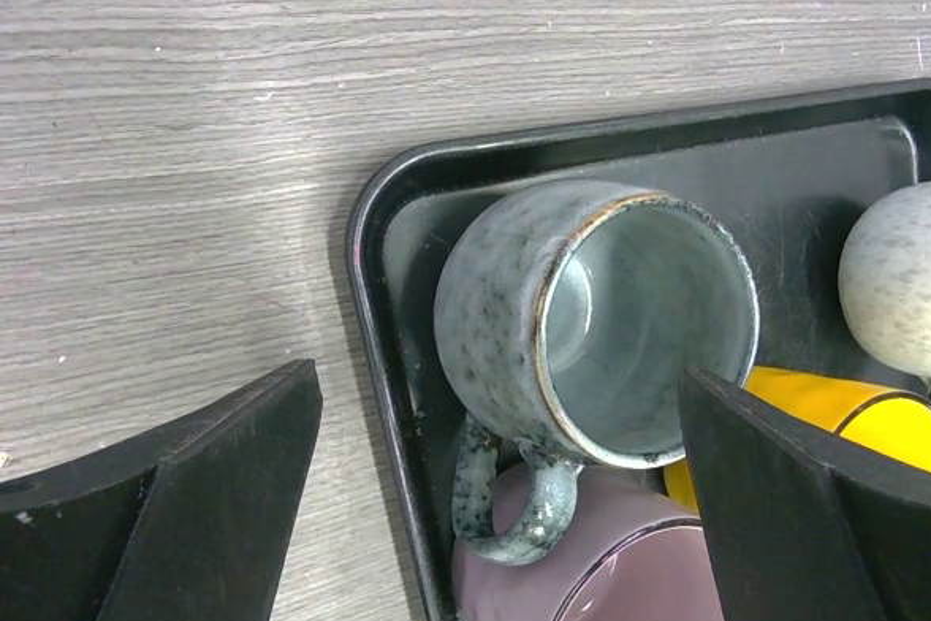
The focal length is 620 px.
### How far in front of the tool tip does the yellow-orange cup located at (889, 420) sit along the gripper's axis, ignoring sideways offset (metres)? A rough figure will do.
0.03 m

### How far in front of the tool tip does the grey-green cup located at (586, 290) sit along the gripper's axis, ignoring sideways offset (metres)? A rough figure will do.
0.08 m

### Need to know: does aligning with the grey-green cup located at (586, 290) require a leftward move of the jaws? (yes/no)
No

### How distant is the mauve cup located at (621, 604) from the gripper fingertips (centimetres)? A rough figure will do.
15 cm

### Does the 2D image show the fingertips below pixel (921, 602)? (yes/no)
No

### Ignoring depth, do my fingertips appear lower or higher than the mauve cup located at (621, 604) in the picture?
Higher

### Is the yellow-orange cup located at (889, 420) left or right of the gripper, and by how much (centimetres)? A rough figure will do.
Right 14 cm

